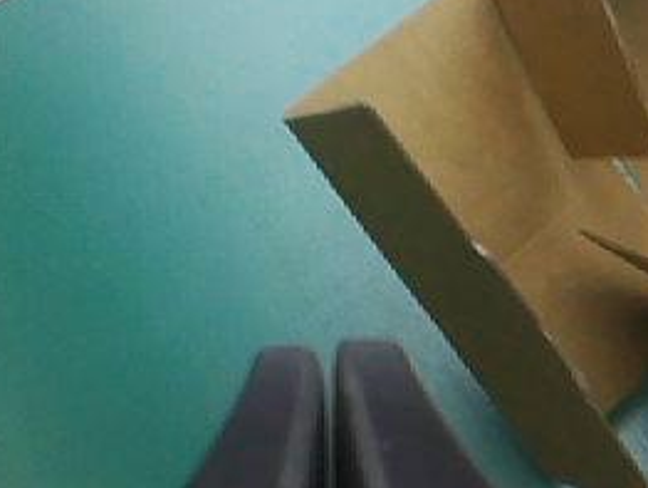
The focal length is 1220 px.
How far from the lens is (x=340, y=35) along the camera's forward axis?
67.3cm

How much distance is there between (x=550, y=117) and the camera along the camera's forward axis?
0.46 m

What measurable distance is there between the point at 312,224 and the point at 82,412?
0.466ft

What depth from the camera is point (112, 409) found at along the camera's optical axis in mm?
589

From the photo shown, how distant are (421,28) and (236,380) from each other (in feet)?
0.72

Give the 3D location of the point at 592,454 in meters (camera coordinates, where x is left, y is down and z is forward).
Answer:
(-0.094, 0.073, 0.443)

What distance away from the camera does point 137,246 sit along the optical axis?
63.7 centimetres

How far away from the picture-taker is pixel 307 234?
0.61 metres

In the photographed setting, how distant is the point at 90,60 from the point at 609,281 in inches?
14.46

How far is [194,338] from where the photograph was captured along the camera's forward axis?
1.959ft

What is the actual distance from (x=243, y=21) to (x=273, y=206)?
138 mm

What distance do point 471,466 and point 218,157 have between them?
566mm

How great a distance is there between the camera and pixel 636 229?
489 millimetres

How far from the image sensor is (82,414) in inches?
23.36

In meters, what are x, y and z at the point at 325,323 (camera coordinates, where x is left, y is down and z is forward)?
(-0.001, 0.037, 0.579)

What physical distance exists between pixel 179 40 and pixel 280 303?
0.20m

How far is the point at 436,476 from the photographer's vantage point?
0.09 m

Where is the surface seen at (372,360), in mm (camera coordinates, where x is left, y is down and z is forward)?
(-4, 11, 114)
